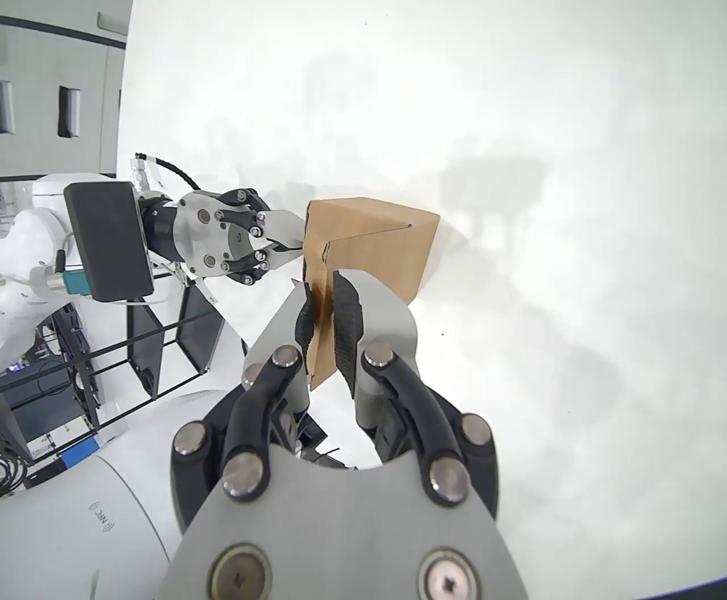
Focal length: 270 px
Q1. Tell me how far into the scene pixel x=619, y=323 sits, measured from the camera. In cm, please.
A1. 17.8 cm

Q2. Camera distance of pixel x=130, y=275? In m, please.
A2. 0.158 m

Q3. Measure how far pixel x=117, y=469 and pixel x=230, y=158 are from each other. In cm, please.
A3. 43.0 cm

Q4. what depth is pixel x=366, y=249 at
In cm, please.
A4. 13.0 cm

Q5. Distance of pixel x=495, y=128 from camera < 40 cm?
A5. Yep

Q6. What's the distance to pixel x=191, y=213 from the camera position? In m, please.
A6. 0.224 m

